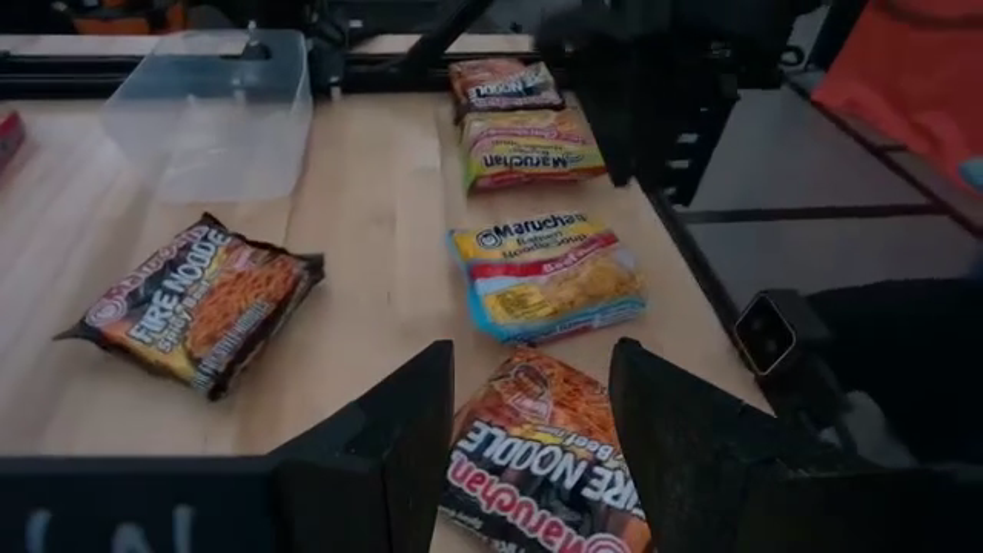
[request] To center the dark Fire Noodle packet at (541, 452) on the gripper's axis, what sideways and vertical motion is required, in cm? No need to be exact. Say it as you would aloud.
[reply] One centimetre to the right, twelve centimetres down.
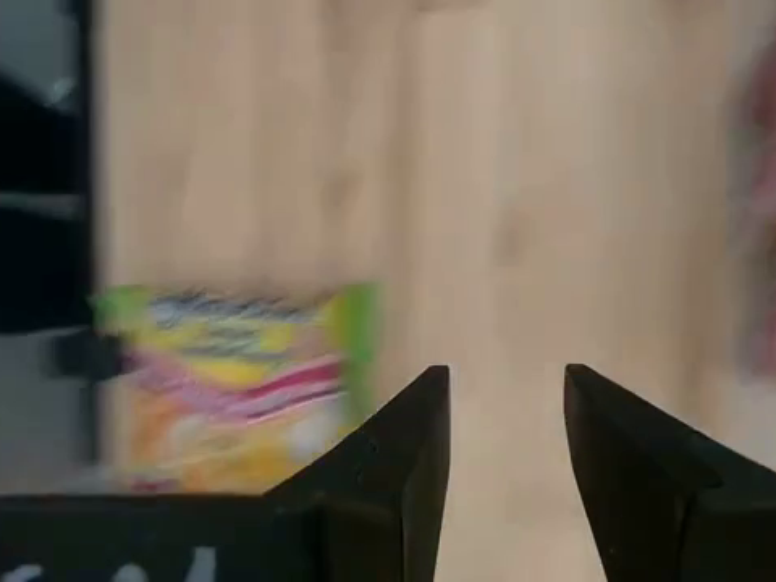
[request] To center the green packet at (233, 388) on the gripper's axis, what sideways and vertical motion is required, in cm? No need to be exact. Say it as you would aloud.
[reply] Twelve centimetres to the left, seven centimetres down.
